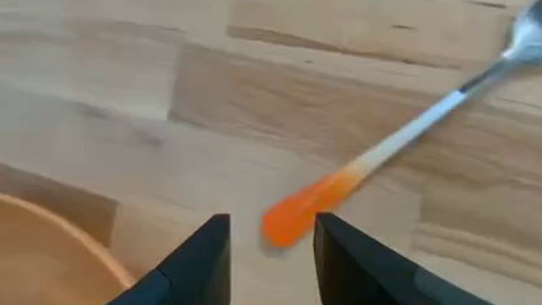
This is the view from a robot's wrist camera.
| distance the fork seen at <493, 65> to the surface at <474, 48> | 1.0 cm |
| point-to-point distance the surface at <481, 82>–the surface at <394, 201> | 5.6 cm |
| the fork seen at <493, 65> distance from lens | 17.0 cm |
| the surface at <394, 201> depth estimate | 18.0 cm |
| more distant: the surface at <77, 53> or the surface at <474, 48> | the surface at <77, 53> |
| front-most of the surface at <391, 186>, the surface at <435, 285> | the surface at <435, 285> |
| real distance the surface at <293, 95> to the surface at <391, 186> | 5.7 cm |
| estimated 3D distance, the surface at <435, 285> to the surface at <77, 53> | 21.4 cm |
